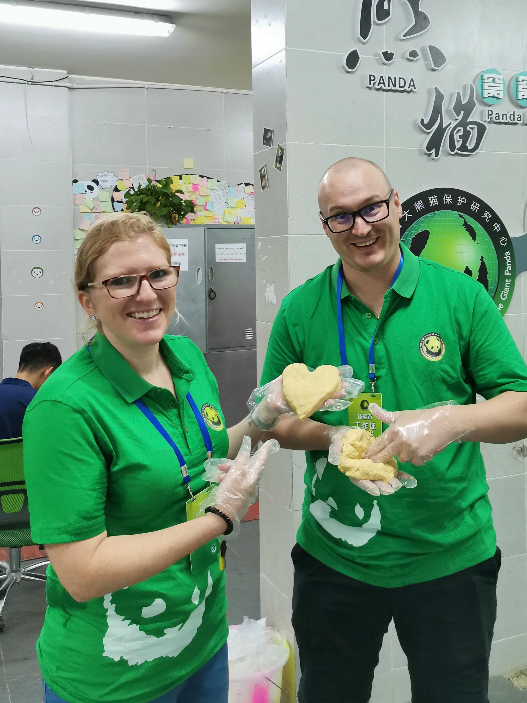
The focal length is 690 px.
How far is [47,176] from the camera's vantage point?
511cm

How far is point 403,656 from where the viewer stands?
2.52 m

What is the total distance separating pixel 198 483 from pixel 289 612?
128cm

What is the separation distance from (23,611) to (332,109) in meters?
2.73

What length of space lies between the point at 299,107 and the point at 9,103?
3547 millimetres

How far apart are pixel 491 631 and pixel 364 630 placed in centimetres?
30

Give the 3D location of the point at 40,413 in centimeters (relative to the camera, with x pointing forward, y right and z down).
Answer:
(118, -38, 10)

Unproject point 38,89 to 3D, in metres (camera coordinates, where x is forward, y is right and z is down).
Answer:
(5.04, -1.65, -1.92)

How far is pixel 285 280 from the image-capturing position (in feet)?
7.50

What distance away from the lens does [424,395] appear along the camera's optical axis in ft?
4.83

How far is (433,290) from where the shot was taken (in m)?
1.52

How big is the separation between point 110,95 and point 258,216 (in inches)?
131

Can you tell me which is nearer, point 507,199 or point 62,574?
point 62,574

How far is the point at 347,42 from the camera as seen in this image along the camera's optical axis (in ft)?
7.39

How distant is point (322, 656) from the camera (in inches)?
62.8

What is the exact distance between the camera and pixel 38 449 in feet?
3.84

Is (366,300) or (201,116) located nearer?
(366,300)

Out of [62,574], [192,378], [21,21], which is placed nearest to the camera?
[62,574]

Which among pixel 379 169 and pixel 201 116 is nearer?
pixel 379 169

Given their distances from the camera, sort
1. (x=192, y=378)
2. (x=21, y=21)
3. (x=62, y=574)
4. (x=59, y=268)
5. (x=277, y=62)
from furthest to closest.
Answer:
(x=59, y=268) → (x=21, y=21) → (x=277, y=62) → (x=192, y=378) → (x=62, y=574)

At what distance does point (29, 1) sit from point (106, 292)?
310 centimetres

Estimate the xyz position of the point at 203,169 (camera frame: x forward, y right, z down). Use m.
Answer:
(5.51, -0.48, -1.46)

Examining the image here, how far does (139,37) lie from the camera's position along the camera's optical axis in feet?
13.6
